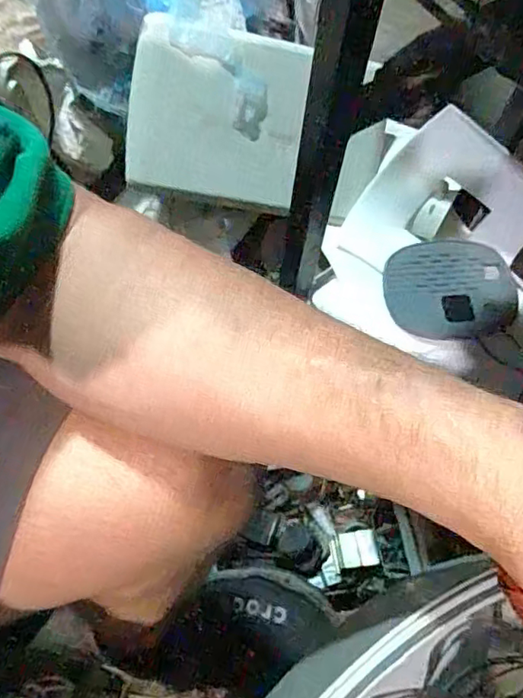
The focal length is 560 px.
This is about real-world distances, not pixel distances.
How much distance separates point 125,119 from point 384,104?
0.372 meters

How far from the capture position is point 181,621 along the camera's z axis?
0.613 meters

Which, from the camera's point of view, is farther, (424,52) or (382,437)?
(424,52)

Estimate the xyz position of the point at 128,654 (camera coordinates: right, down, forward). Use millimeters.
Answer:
(-143, 328, 607)

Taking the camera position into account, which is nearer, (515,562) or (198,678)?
(515,562)

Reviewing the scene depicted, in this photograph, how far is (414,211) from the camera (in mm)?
805

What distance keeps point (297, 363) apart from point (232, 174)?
601 mm

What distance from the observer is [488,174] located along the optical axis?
747 millimetres

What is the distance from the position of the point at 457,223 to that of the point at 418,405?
690 mm

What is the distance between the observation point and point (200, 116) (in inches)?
29.40

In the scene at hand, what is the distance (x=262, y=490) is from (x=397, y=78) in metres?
0.497

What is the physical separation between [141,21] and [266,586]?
68.5 cm

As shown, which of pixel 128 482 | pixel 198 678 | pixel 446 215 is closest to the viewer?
pixel 128 482

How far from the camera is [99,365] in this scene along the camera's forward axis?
0.249 m

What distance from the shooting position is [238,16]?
0.730 meters

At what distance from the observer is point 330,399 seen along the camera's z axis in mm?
227

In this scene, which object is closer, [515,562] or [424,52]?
[515,562]

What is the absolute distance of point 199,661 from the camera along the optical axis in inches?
23.65

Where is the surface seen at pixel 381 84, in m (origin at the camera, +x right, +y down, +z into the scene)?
(0.106, -0.232, 0.497)

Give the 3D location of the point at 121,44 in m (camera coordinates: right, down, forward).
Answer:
(-0.175, -0.380, 0.705)

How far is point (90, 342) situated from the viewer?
0.253 m

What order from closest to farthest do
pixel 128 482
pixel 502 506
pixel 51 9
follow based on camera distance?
pixel 502 506 < pixel 128 482 < pixel 51 9

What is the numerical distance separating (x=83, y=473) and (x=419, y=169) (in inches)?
25.93
